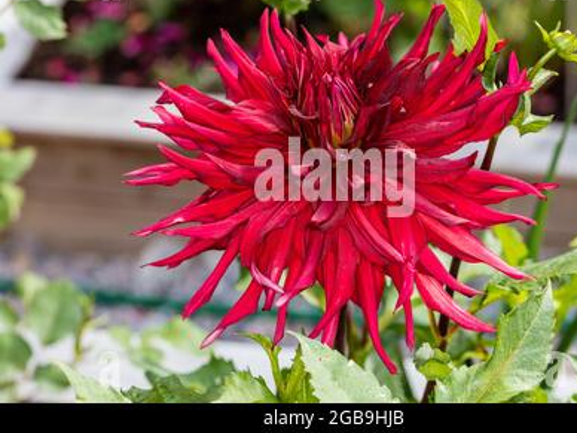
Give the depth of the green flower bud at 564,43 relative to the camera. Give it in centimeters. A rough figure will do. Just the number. 76
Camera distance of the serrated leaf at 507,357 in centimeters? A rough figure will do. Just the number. 73
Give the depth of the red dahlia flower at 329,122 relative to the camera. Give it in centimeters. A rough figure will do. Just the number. 74
